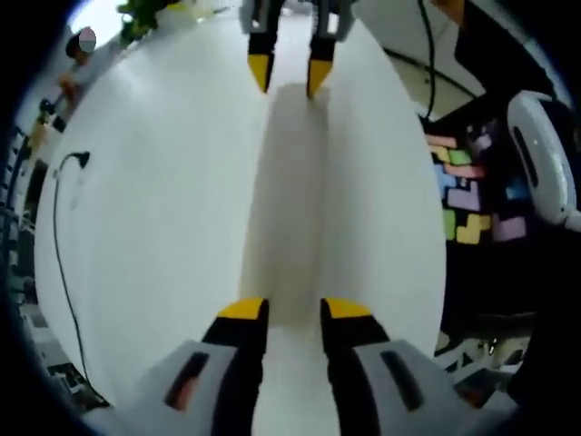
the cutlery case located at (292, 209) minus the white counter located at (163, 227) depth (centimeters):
-2.4
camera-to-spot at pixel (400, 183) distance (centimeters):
17.9
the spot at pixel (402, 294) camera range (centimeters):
15.1
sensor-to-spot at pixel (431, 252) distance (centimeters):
16.1
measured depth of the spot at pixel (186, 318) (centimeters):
14.2
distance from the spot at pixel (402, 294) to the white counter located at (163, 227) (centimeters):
24.9
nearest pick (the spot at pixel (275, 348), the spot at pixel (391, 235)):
spot at pixel (275, 348)
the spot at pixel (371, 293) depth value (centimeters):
15.2
